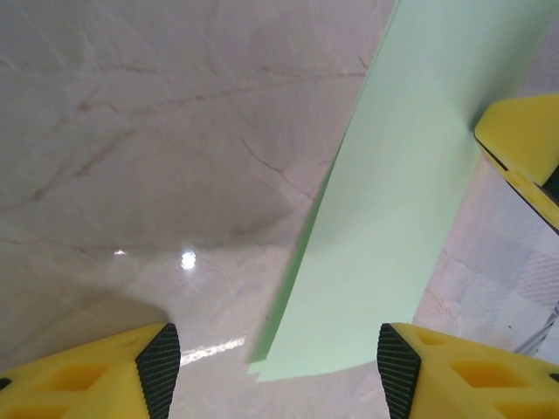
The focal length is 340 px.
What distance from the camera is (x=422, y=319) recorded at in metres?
0.204

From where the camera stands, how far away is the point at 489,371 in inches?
2.72

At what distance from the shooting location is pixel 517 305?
1.163 feet

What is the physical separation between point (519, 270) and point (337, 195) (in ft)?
0.907

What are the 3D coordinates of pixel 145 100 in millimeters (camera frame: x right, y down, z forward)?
(-26, -22, 68)

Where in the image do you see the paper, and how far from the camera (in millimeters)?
(394, 217), 140 millimeters

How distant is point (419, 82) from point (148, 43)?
91 mm

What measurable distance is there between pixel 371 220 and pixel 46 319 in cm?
10.6

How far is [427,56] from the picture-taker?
11.3 cm

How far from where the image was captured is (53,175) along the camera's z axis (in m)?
0.063

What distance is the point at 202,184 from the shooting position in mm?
82

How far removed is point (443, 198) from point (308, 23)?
0.368 feet

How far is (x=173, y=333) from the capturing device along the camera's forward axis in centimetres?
8.9

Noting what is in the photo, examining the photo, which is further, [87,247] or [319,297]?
[319,297]

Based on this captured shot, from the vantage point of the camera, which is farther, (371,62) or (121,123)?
(371,62)

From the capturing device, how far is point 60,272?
7.1cm

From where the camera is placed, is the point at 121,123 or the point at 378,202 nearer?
the point at 121,123

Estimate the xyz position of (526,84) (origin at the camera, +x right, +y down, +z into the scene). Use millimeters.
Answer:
(122, -61, 165)
